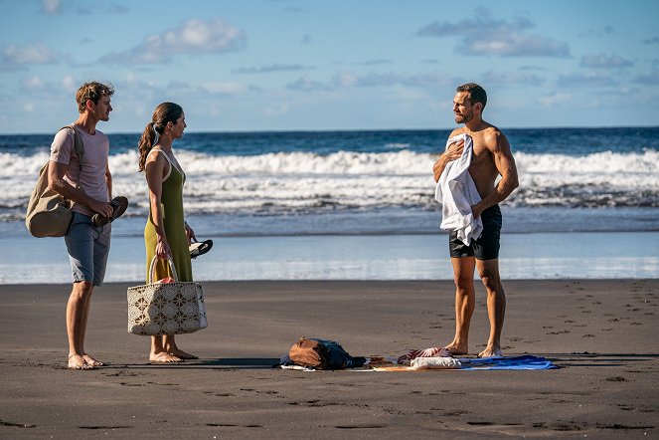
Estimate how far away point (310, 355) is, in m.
12.734
